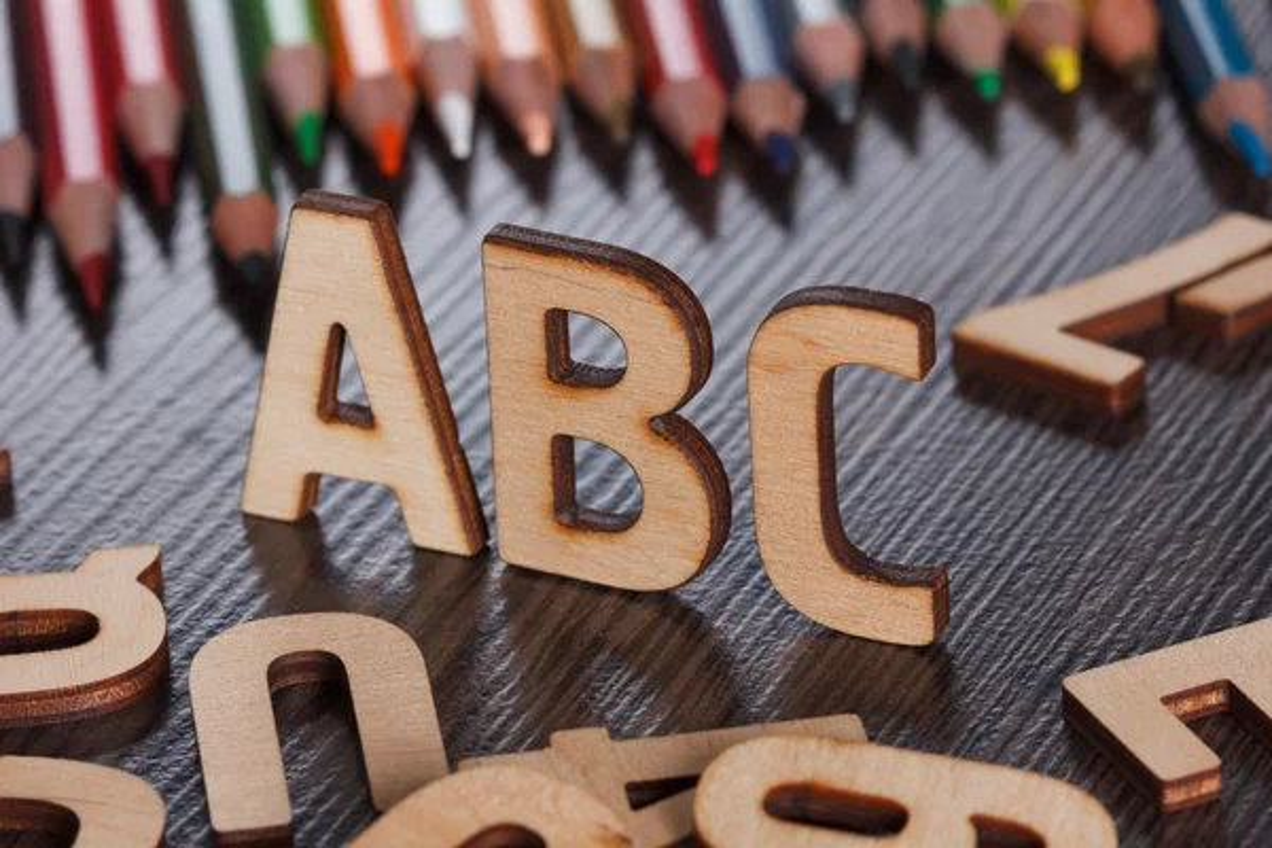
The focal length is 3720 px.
Range to the wooden letter in foreground near column 393, row 378, in millimeters?
292

How much does the wooden letter in foreground near column 393, row 378 measure along its longest side, in millimeters?
29

